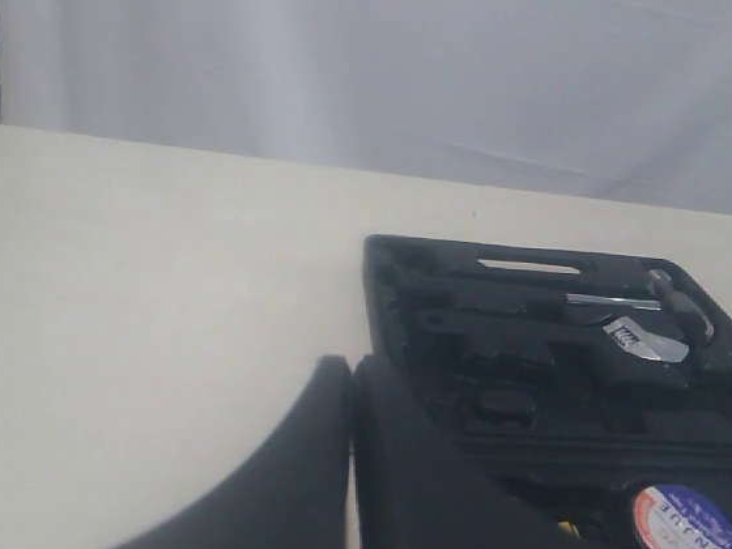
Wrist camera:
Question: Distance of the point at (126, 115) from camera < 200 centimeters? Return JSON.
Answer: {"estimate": true}

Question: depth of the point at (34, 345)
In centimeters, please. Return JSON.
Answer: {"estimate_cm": 38.5}

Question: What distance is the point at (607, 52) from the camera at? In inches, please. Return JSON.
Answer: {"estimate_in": 41.0}

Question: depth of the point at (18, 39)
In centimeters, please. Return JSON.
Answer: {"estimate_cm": 81.1}

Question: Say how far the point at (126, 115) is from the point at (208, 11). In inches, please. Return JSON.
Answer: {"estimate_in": 7.8}

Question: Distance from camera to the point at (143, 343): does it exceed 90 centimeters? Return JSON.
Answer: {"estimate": false}

